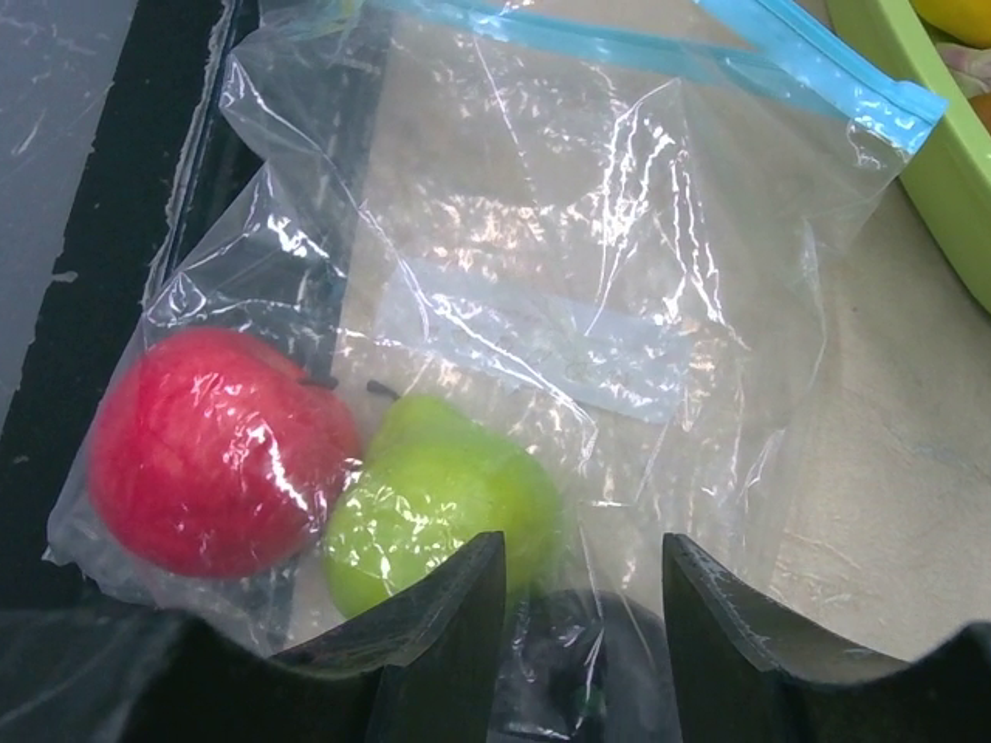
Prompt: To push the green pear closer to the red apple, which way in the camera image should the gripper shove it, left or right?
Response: left

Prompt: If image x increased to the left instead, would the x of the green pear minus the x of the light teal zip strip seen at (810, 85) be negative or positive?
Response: positive

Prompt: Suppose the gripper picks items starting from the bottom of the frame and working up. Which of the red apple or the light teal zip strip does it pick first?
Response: the red apple

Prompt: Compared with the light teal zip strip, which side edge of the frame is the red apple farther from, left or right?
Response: right

